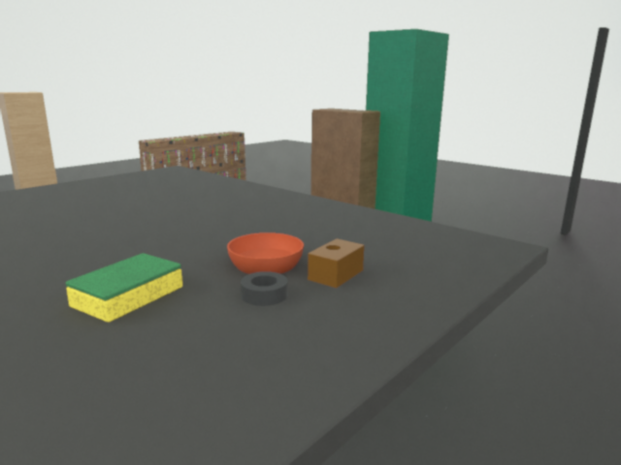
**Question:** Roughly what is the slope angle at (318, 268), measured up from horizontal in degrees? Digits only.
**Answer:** 90

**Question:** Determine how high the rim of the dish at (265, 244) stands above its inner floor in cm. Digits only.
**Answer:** 2.1

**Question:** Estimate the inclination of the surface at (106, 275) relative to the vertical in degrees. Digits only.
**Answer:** 90

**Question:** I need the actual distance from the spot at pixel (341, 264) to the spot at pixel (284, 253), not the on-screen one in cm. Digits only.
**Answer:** 12.3

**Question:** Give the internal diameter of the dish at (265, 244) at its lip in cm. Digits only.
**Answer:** 10.1

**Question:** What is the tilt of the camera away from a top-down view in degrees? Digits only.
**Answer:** 72

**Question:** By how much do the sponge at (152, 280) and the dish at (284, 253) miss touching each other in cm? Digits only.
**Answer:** 7.3

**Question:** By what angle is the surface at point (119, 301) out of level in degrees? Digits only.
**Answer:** 88

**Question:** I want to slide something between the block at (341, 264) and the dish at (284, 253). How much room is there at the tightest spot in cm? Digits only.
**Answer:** 2.7

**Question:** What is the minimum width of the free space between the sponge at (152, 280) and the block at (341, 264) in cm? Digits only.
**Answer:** 15.8

